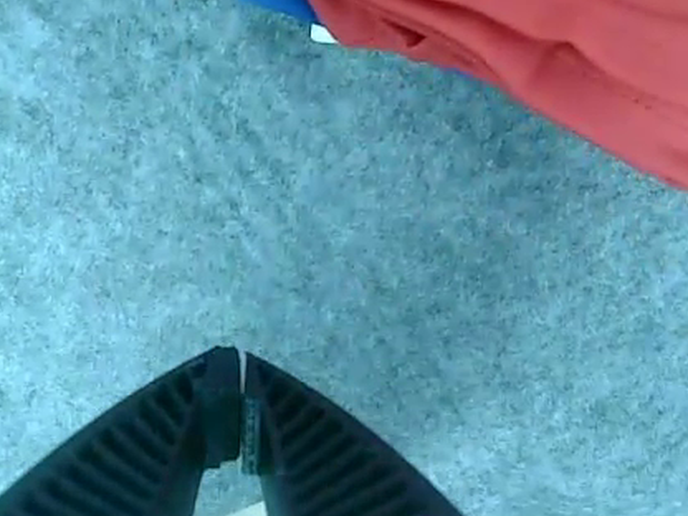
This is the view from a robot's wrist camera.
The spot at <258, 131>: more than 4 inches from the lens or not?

yes

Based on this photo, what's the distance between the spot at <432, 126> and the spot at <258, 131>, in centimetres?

about 5.0 centimetres

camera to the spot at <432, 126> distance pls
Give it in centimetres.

about 21.4 centimetres

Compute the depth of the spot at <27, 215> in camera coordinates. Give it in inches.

about 8.6 inches

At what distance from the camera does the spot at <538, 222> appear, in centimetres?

about 22.5 centimetres

